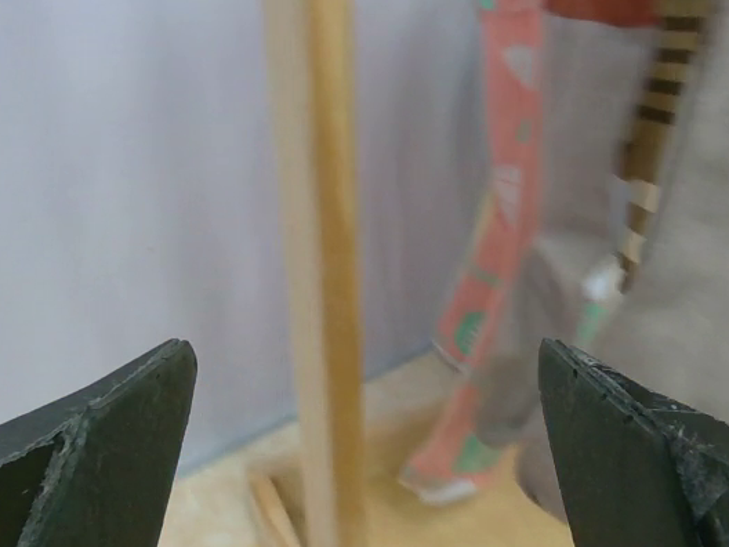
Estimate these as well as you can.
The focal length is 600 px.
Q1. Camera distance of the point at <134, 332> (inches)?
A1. About 16.8 in

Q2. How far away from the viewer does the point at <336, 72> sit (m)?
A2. About 0.190 m

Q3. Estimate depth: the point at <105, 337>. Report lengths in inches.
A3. About 16.4 in

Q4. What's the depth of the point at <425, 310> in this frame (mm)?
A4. About 600 mm

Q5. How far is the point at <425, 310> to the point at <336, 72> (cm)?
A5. About 42.9 cm

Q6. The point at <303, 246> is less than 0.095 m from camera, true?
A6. No

